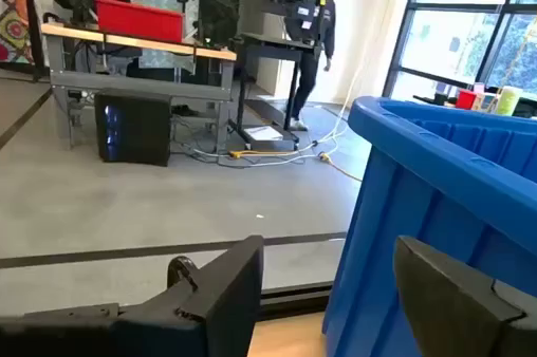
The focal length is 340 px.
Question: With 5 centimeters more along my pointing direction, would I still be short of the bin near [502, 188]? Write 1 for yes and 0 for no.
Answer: 0

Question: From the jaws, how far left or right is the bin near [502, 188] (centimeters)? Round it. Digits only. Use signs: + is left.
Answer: -7

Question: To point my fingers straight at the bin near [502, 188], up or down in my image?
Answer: up

